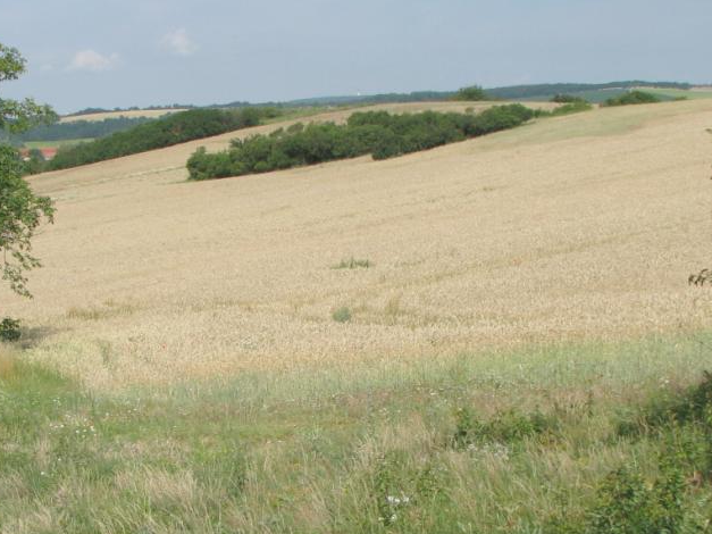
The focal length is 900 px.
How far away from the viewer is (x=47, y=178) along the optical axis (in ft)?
247

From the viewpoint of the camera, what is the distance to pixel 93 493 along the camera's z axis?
5.99m

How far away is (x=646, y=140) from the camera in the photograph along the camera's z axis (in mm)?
46480

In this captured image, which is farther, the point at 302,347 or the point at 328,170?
the point at 328,170

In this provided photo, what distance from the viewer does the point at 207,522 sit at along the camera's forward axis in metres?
5.11

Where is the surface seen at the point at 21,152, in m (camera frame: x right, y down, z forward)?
(-5.96, -2.03, 15.89)

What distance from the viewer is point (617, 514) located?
4.16 m

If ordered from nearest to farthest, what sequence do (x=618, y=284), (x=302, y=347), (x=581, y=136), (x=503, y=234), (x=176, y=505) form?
(x=176, y=505) → (x=302, y=347) → (x=618, y=284) → (x=503, y=234) → (x=581, y=136)

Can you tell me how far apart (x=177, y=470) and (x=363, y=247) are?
71.7 ft

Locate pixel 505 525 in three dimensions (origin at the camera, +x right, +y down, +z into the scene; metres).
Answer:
(0.74, 1.28, 4.52)

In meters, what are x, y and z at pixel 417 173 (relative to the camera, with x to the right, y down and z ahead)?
(3.26, -4.98, 47.76)

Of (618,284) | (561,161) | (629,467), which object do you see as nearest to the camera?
(629,467)

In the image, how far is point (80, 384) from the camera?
11.6 m

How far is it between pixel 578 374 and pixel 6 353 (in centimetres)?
826

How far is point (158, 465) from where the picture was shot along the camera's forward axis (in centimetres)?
664

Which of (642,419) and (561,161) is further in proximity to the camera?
(561,161)

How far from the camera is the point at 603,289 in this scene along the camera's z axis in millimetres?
18222

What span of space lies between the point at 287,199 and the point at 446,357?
3359cm

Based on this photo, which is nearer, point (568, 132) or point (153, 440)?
point (153, 440)

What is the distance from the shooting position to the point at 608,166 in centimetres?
3967

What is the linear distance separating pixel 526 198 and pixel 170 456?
2879cm

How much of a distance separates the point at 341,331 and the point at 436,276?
629cm

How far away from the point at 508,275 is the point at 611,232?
5.80 meters
